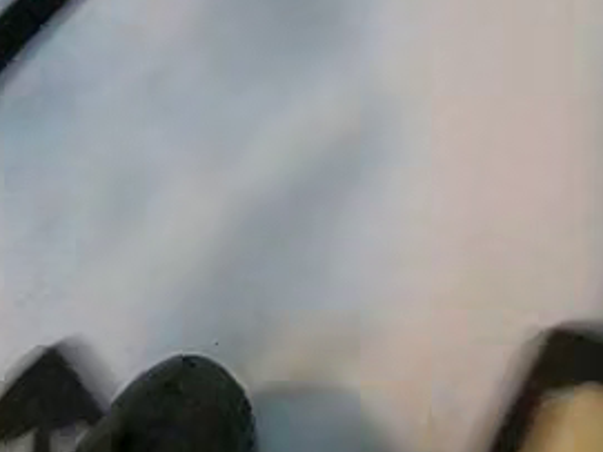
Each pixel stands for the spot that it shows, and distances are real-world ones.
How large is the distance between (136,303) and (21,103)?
0.033 meters

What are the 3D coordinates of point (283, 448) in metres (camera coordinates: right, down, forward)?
(-0.002, 0.026, 0.104)

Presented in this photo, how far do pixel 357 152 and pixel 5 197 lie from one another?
0.048 metres

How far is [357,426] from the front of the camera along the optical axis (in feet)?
0.329

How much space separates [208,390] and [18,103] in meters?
0.054

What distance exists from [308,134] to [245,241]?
0.015 metres

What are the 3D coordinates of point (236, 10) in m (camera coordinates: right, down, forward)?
(-0.008, -0.026, 0.117)

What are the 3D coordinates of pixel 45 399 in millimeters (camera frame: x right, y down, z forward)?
(-32, 22, 116)

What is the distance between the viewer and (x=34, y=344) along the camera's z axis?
4.66 inches

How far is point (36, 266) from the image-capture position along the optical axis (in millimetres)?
121

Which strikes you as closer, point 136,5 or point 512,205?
point 512,205

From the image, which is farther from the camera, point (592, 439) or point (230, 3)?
point (230, 3)

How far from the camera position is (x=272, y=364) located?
0.106 meters

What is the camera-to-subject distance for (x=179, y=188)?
115 millimetres

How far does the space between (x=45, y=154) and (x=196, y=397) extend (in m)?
0.048

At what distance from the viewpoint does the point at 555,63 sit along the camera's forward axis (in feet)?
0.321

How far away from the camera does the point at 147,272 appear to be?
0.114 metres

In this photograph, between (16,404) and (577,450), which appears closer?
(577,450)

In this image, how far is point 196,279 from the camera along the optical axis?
0.365 ft

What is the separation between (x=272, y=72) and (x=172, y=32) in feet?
0.050

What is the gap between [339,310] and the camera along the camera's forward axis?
104 millimetres
